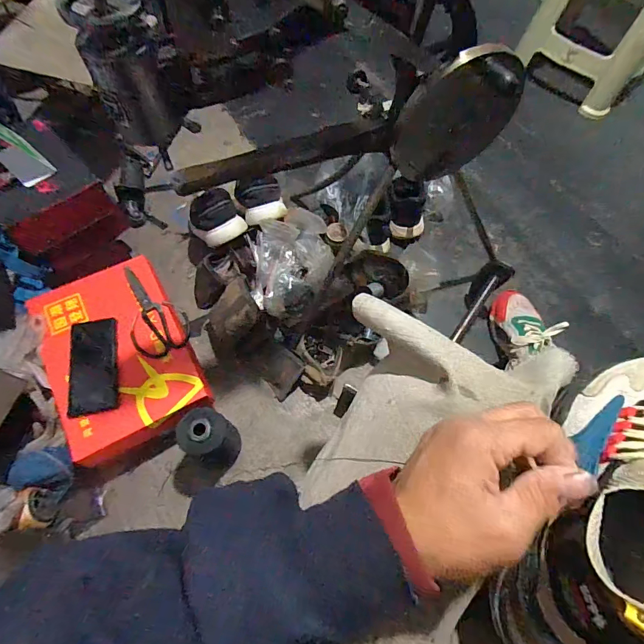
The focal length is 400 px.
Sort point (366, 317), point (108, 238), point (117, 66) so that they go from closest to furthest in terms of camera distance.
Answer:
point (117, 66) → point (366, 317) → point (108, 238)

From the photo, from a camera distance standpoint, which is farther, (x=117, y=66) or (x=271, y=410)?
(x=271, y=410)

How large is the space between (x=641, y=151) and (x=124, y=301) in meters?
1.332

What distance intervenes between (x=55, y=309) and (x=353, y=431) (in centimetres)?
60.6

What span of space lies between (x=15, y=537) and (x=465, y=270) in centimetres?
98.1

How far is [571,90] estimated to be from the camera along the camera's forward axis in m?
1.078

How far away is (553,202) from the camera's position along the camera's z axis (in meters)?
1.033

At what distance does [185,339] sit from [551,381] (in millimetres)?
567

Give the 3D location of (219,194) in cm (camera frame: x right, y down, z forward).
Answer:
(-19.6, -24.5, 76.7)

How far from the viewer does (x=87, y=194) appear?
803 millimetres

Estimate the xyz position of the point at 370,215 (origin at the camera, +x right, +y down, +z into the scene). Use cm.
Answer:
(10.3, -22.6, 84.5)

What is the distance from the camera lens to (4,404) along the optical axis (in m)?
0.602

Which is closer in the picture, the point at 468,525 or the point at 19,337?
the point at 468,525

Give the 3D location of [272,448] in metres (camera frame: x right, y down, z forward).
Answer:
(-0.097, 0.245, 0.776)

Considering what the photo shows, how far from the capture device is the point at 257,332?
75.8cm

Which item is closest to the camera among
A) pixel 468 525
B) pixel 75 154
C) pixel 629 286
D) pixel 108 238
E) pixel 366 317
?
pixel 468 525

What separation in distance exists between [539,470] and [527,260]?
913mm

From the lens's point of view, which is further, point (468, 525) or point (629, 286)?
point (629, 286)

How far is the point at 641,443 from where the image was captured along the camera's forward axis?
11.64 inches

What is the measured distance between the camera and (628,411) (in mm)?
337

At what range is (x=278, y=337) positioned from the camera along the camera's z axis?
30.15 inches

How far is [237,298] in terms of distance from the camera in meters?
0.745

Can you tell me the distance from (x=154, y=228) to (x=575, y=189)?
1.069 m
